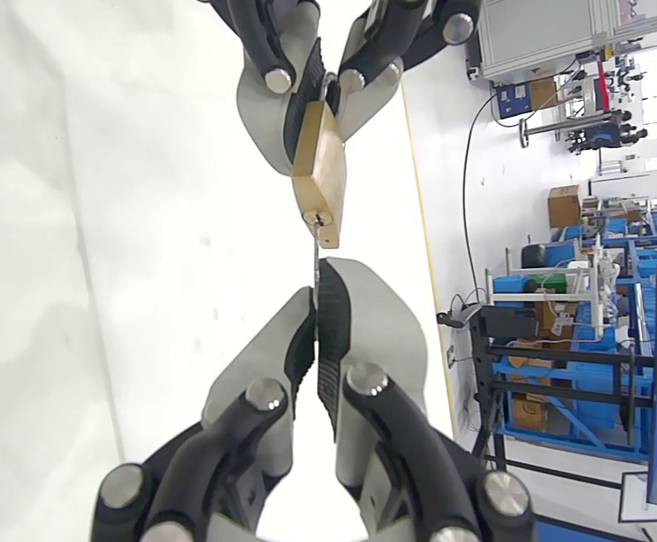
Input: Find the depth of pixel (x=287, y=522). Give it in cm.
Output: ~30.6 centimetres.
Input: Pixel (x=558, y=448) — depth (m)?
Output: ~2.875 metres.
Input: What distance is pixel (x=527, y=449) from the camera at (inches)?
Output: ~118.7 inches.
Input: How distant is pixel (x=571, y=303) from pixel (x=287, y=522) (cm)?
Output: ~320.9 centimetres.
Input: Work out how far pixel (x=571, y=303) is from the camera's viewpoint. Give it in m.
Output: ~2.953 metres.
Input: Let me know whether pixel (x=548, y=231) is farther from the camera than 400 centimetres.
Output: Yes.
